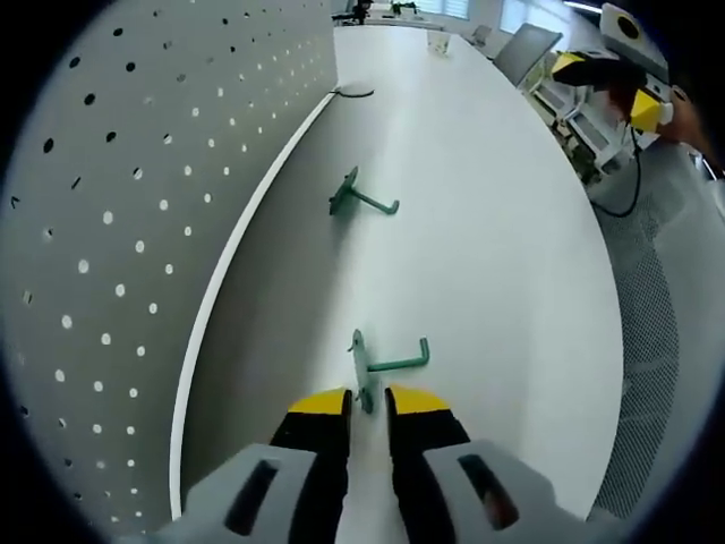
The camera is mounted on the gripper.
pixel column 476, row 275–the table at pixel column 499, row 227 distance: 5.2 centimeters
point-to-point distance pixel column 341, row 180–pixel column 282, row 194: 5.1 centimeters
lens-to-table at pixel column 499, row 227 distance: 16.6 centimeters
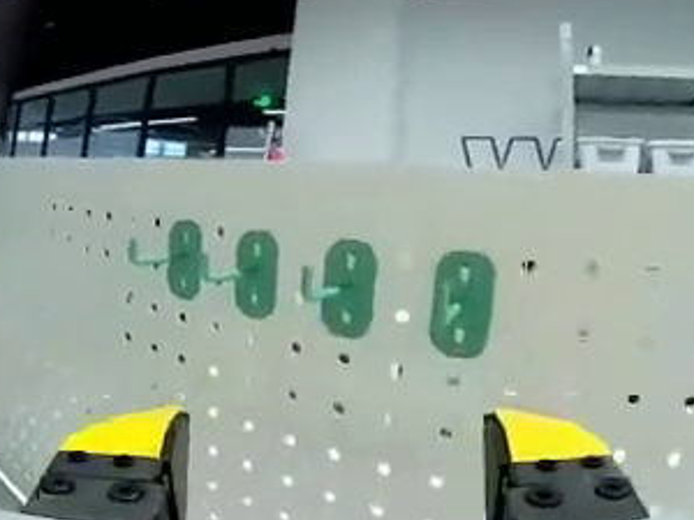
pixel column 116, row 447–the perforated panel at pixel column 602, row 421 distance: 17.6 centimeters
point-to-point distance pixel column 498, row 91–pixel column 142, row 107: 330.9 centimeters
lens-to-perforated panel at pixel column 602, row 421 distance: 17.5 centimeters
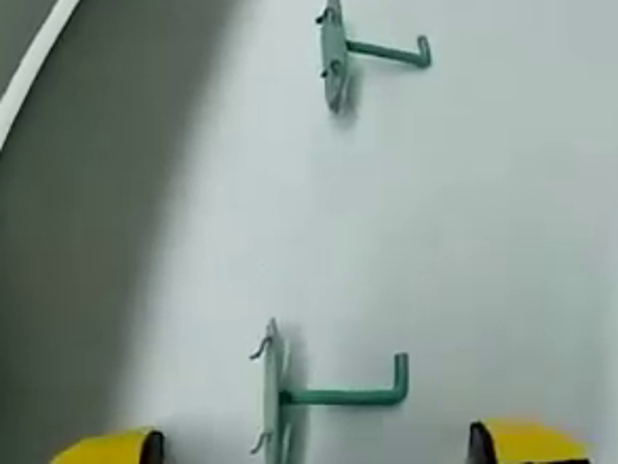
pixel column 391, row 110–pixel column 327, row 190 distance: 3.9 centimeters
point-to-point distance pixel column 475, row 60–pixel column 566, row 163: 5.5 centimeters
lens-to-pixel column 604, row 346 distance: 12.7 centimeters
